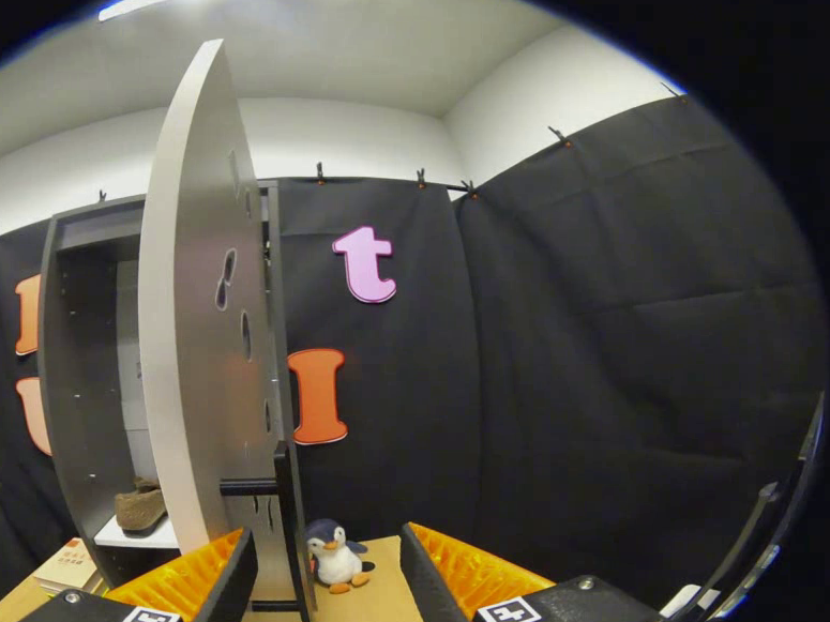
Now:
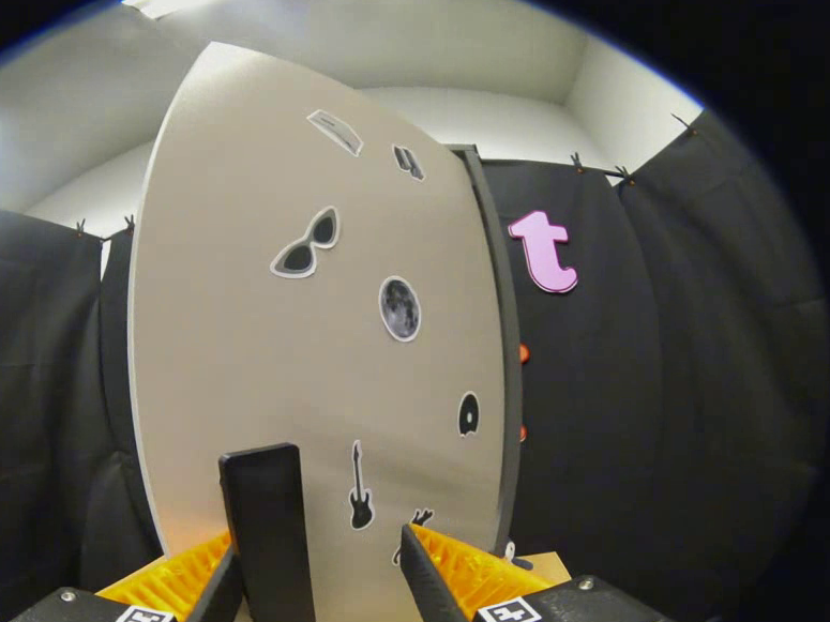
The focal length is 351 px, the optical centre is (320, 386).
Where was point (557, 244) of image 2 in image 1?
[379, 258]
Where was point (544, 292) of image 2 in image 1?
[360, 303]
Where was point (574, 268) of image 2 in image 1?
[394, 279]
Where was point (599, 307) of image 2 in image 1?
[415, 315]
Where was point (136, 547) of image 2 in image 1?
[21, 560]
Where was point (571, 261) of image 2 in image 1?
[391, 273]
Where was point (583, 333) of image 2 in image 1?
[395, 338]
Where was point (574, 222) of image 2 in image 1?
[401, 236]
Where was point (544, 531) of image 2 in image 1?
[369, 520]
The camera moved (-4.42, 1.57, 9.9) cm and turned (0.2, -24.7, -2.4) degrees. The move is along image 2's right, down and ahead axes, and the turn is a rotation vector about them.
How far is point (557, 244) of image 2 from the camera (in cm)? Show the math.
Same point in image 1: (379, 258)
Lens distortion: too large to triangulate
Depth by eye ≈ 64.9 cm
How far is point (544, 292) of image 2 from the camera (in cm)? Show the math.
Same point in image 1: (360, 303)
Lens distortion: too large to triangulate
Depth by eye ≈ 67.5 cm
